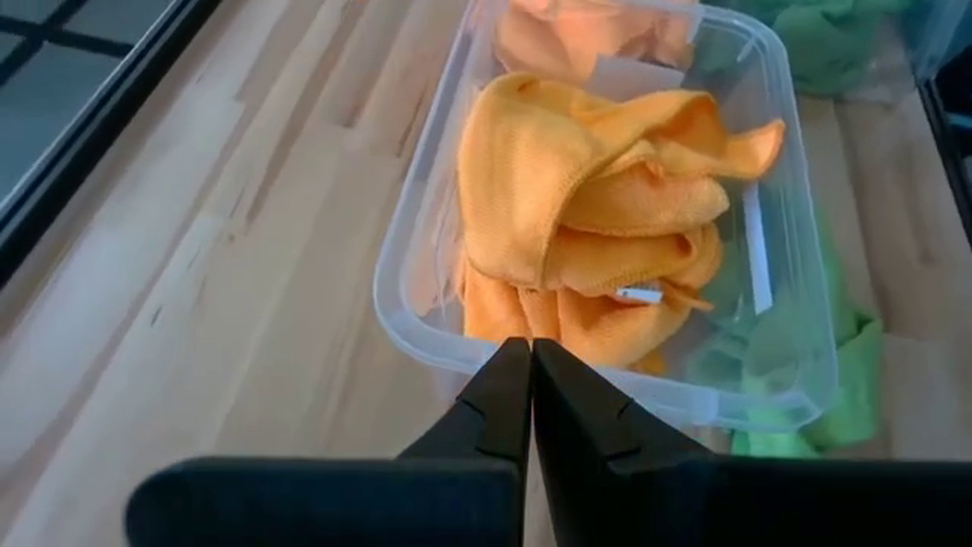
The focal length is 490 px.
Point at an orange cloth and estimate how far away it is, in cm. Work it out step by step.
Location: (593, 196)
Opposite edges: (458, 186), (720, 243)
Apparent size = √((720 - 458)² + (243 - 186)²) = 268 px
Actual size ≈ 13.6 cm
Depth = focal length × actual size / apparent size = 490 × 13.6 / 268 = 24.9 cm
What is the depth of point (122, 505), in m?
0.281
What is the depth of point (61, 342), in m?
0.321
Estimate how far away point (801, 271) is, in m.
0.223
